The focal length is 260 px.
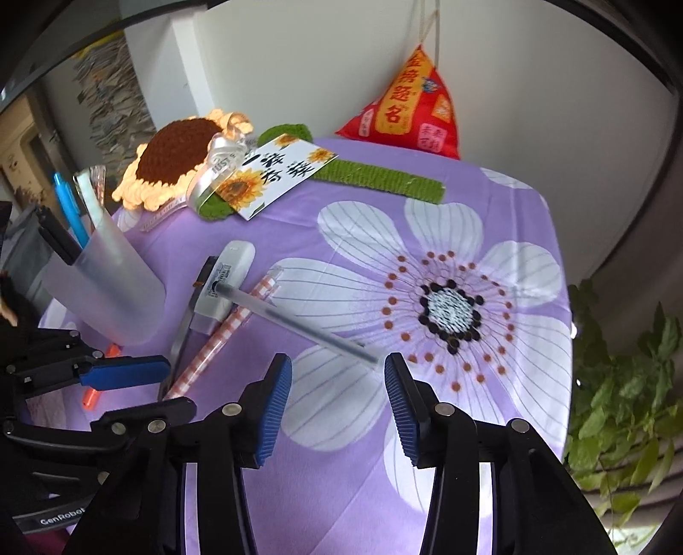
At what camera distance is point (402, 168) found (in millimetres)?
261

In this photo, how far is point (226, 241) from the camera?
220 mm

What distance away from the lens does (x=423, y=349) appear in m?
0.154

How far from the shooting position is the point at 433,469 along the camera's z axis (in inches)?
4.47

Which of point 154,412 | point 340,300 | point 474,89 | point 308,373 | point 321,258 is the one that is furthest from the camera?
point 474,89

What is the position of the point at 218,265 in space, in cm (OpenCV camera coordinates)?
(-9.0, -2.0, 18.2)

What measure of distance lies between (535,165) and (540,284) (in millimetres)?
388

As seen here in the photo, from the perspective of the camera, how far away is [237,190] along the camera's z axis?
0.221 metres

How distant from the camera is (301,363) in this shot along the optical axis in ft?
0.510

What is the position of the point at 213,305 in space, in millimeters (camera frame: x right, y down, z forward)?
(-86, 10, 166)

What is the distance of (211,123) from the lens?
263mm

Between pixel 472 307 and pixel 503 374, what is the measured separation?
51mm

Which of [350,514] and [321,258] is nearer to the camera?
[350,514]

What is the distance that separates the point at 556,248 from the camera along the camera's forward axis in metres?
0.188

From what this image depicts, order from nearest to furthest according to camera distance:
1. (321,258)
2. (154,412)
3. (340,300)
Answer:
1. (154,412)
2. (340,300)
3. (321,258)

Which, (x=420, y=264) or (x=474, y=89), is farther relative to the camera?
(x=474, y=89)

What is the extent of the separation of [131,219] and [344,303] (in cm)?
32.9

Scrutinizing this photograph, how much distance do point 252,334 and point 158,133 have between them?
299mm

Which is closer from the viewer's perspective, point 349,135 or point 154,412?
point 154,412

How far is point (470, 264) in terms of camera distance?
0.186 meters

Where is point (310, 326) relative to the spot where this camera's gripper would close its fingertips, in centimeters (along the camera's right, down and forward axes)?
(-1.9, -1.4, 3.9)

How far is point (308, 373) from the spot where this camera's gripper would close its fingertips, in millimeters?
32

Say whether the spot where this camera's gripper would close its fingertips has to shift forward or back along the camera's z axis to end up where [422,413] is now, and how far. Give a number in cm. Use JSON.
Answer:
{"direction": "back", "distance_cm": 5.5}

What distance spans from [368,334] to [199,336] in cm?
12.0

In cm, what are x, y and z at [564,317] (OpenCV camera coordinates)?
(17.8, 2.0, 15.1)

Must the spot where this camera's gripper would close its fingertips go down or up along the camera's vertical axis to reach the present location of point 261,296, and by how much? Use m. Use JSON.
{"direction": "up", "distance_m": 0.033}

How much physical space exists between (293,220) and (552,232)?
262mm
